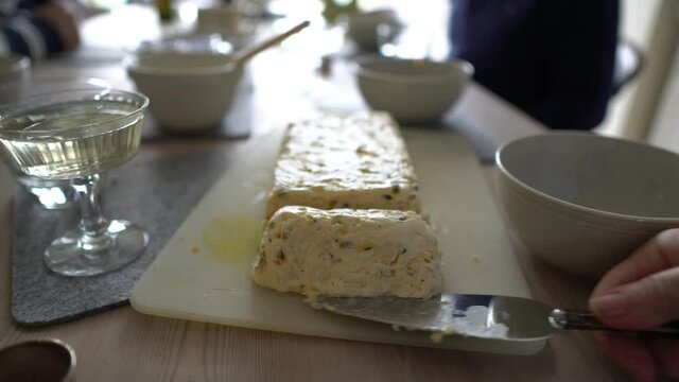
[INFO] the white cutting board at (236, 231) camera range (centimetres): 38.3
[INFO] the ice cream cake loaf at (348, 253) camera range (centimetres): 31.0
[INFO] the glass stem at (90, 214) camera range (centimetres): 35.9
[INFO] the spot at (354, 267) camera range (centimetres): 30.9
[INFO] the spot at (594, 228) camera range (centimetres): 30.1
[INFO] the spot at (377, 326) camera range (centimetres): 29.8
